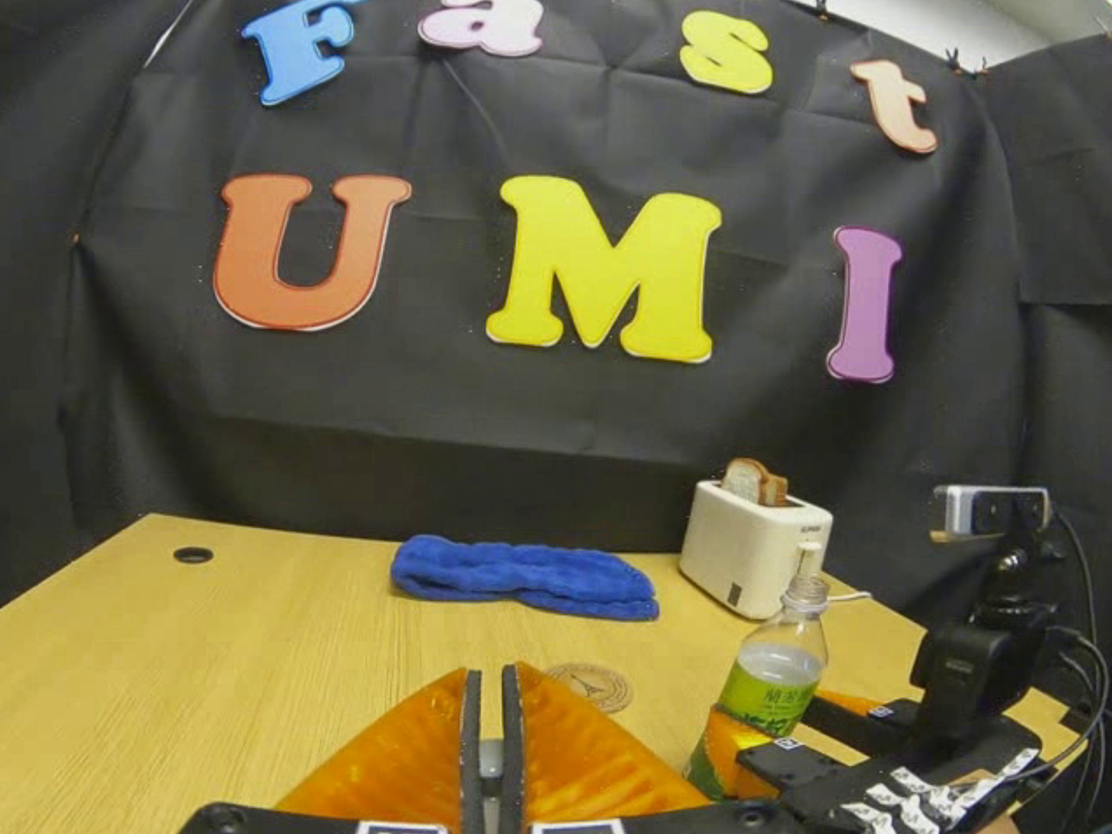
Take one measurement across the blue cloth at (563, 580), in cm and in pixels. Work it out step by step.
Real span ≈ 31.5 cm
Edge pixels: (393, 562), (655, 591)
Span in pixels = √((655 - 393)² + (591 - 562)²) = 264 px
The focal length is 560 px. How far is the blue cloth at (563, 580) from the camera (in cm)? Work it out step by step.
Depth = focal length × real span / span in pixels = 560 × 31.5 / 264 = 66.8 cm
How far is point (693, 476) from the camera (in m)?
0.78
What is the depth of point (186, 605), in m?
0.50
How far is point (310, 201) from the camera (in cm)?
77.2
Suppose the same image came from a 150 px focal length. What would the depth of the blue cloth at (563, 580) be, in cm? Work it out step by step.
Depth = focal length × real span / span in pixels = 150 × 31.5 / 264 = 17.9 cm
